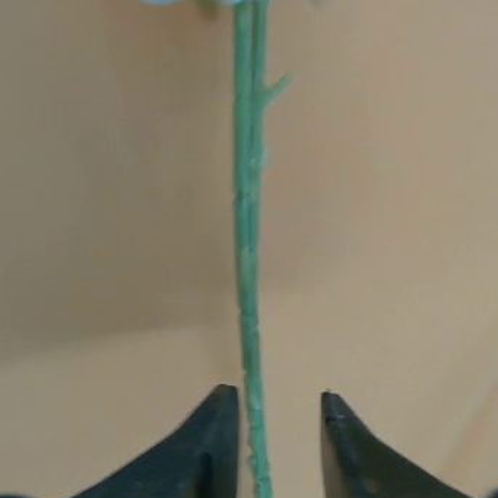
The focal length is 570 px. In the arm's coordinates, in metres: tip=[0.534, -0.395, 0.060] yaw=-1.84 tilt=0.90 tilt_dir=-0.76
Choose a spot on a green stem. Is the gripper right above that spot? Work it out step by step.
Green stem: at (251, 13)
Spot straight below the gripper: (221, 378)
Gap right in the picture: about 0.007 m
Gap up in the picture: about 0.108 m
Picture right, in the arm's axes = (cos(yaw), sin(yaw)) = (cos(-1.84), sin(-1.84)) = (-0.266, -0.964)
Picture up, in the arm's axes = (-sin(yaw), cos(yaw)) = (0.964, -0.266)
Move = gap right * picture right + gap up * picture up = 0.007 * (-0.266, -0.964) + 0.108 * (0.964, -0.266) = (0.102, -0.035) m
Target = tip + move = (0.534, -0.395) + (0.102, -0.035) = (0.636, -0.430) m
Length of the move = sqrt(0.102^2 + (-0.035)^2) = 0.108 m
Lined up (within 0.02 m)? 0.108 >= 0.02, so no
